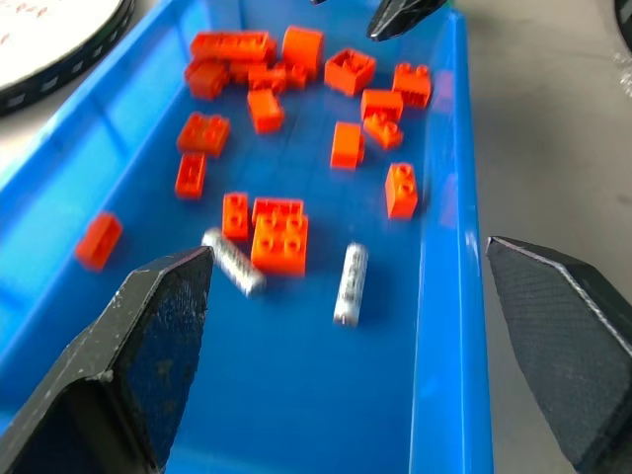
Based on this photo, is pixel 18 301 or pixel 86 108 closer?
pixel 18 301

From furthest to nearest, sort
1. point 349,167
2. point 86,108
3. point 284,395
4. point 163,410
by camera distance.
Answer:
point 349,167, point 86,108, point 284,395, point 163,410

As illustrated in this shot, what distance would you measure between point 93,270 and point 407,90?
25.2 cm

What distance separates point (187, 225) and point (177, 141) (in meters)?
0.071

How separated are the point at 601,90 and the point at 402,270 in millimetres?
287

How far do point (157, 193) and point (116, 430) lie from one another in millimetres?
220

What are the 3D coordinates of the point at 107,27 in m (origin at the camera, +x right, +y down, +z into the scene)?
(-0.189, -0.192, 0.350)

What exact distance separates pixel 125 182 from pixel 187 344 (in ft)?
0.708

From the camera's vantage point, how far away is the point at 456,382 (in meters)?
0.151

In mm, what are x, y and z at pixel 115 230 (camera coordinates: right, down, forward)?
(-121, -5, 234)

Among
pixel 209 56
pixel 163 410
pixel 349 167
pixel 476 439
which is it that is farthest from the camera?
pixel 209 56

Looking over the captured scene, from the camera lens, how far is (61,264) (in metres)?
0.223

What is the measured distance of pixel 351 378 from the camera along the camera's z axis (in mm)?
196

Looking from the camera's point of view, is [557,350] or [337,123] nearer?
[557,350]

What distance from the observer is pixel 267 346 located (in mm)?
203

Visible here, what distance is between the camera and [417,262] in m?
0.234

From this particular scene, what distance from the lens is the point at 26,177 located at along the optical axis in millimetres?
196

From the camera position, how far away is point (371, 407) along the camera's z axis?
188mm

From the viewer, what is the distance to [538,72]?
1.182 ft

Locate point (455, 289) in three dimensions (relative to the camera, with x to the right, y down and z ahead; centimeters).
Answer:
(6.1, 2.2, 17.2)

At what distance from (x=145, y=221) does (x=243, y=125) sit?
0.105 metres

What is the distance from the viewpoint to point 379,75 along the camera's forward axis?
331mm
